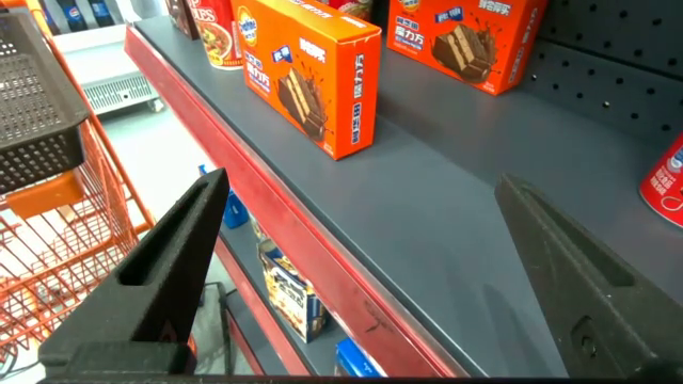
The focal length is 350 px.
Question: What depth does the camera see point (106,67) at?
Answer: 151.9 centimetres

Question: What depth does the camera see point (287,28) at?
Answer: 31.2 centimetres

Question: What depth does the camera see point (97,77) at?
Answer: 152.5 centimetres

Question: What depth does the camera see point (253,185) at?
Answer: 34.6 centimetres

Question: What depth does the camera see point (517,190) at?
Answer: 11.1 centimetres

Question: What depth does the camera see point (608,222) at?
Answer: 27.1 centimetres

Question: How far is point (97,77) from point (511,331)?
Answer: 185.3 centimetres

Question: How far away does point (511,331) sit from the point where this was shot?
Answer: 21.0 centimetres

